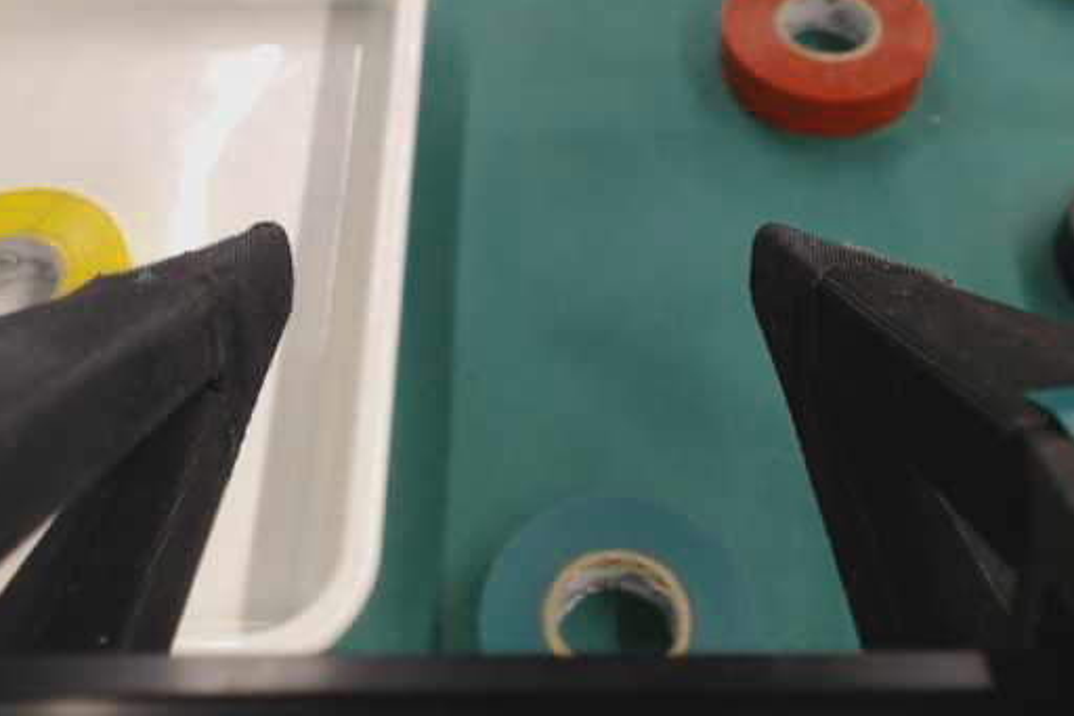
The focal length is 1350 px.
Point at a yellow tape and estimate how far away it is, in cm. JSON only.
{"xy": [19, 248], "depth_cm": 42.8}
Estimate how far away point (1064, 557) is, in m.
0.09
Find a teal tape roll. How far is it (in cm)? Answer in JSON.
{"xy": [592, 546], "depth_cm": 36.6}
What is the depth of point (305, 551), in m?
0.38
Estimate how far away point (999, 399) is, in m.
0.10
